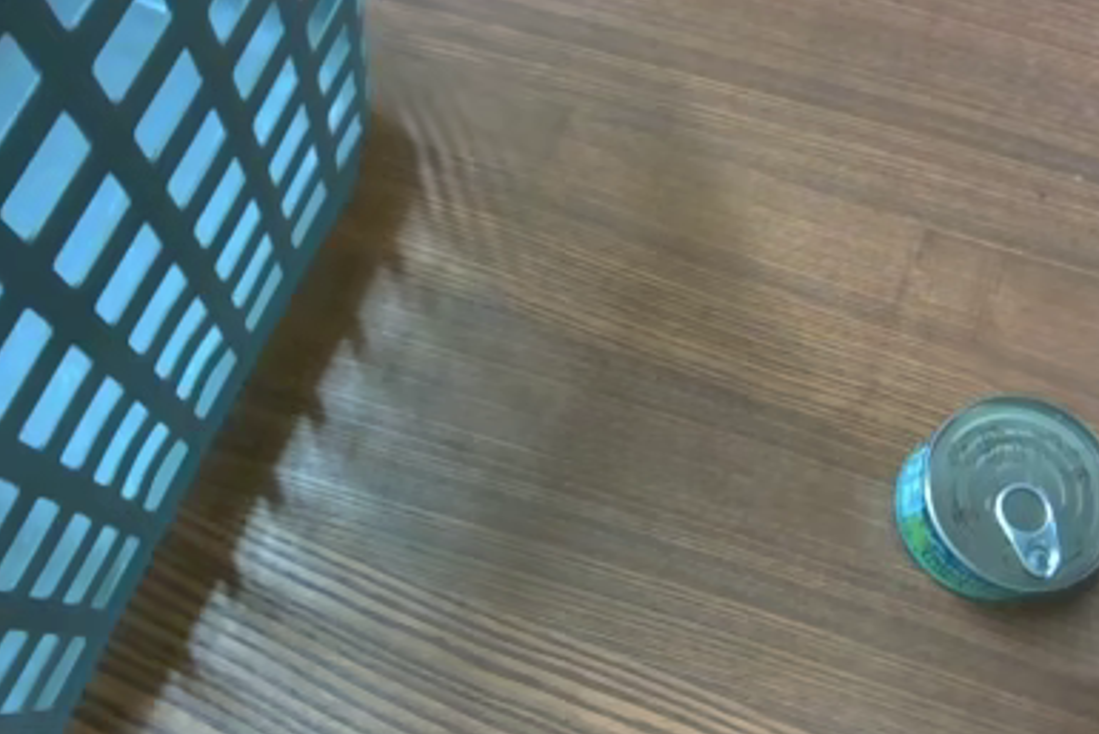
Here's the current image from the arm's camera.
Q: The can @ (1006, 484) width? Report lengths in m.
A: 0.079 metres wide.
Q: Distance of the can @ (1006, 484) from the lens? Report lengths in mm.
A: The can @ (1006, 484) sits about 343 millimetres away.
